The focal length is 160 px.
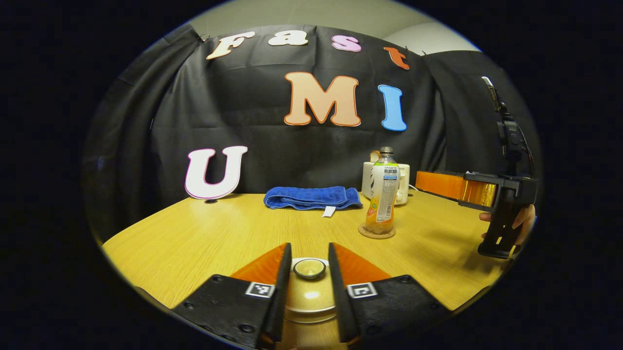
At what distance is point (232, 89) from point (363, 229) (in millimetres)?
901

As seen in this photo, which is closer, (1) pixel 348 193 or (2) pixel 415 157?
(1) pixel 348 193

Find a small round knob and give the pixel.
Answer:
(309,268)

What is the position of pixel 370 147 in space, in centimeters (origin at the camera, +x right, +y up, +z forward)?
(30.4, 17.7, 75.6)

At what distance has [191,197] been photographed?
55.1cm

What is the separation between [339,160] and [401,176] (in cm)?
32.7

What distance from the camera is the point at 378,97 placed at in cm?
69.1

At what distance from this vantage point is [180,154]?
579 millimetres

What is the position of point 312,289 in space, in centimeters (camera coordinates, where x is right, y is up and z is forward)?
(0.1, -15.6, 14.3)

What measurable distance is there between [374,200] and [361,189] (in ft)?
1.567

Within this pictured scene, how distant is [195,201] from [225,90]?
2.131 feet

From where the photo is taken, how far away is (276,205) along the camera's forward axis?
51.6cm

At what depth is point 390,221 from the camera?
311mm

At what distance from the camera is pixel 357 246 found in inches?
10.83

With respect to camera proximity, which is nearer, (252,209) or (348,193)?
(252,209)

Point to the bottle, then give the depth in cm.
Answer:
(382, 194), 30.3 cm

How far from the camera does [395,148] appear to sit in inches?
30.09

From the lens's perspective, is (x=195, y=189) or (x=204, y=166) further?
(x=204, y=166)

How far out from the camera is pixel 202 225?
1.013 feet
